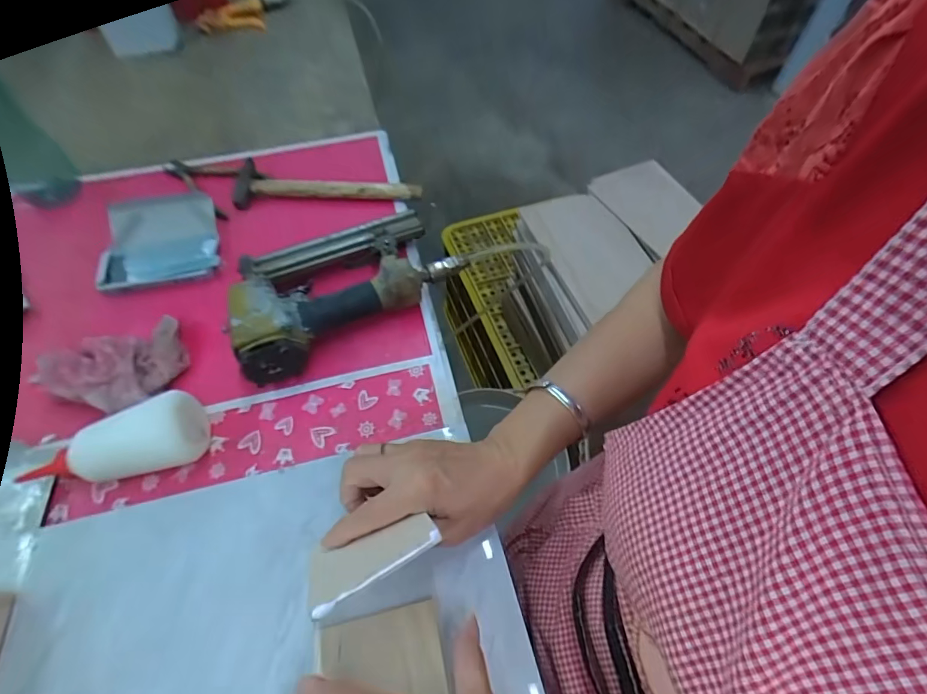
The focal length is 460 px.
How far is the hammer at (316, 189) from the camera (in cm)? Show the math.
Edge pixels: (232, 200), (422, 189)
Physical size parallel to the image plane ≈ 26.0 cm
Size in the image = √((422 - 232)² + (200 - 189)²) = 190 px
Depth = focal length × physical size / size in the image = 460 × 26.0 / 190 = 62.9 cm
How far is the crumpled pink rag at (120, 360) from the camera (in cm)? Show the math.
Edge pixels: (32, 382), (180, 337)
Physical size parallel to the image plane ≈ 15.4 cm
Size in the image = √((180 - 32)² + (382 - 337)²) = 155 px
Depth = focal length × physical size / size in the image = 460 × 15.4 / 155 = 45.7 cm
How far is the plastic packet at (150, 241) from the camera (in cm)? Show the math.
Edge pixels: (100, 258), (220, 258)
Physical size parallel to the image plane ≈ 14.7 cm
Size in the image = 220 - 100 = 120 px
Depth = focal length × physical size / size in the image = 460 × 14.7 / 120 = 56.4 cm
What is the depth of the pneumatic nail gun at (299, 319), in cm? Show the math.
Edge pixels: (228, 328), (463, 264)
Physical size parallel to the image plane ≈ 26.8 cm
Size in the image = √((463 - 228)² + (328 - 264)²) = 244 px
Depth = focal length × physical size / size in the image = 460 × 26.8 / 244 = 50.5 cm
